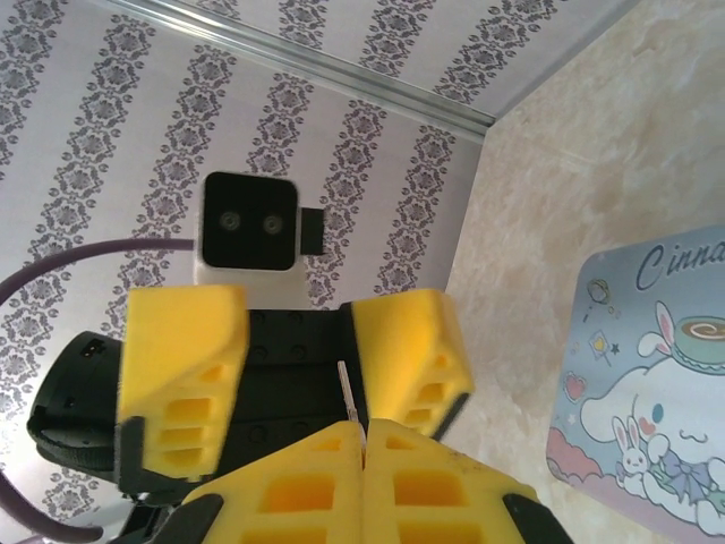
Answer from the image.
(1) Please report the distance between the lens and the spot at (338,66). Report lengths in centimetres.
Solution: roughly 75.0 centimetres
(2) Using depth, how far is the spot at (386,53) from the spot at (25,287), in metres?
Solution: roughly 0.664 metres
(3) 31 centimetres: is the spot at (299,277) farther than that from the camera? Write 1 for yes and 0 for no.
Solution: 0
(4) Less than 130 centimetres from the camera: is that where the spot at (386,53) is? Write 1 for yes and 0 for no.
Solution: 1
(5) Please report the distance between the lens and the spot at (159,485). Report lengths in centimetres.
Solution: roughly 12.7 centimetres
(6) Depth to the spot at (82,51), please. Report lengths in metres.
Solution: roughly 0.702 metres
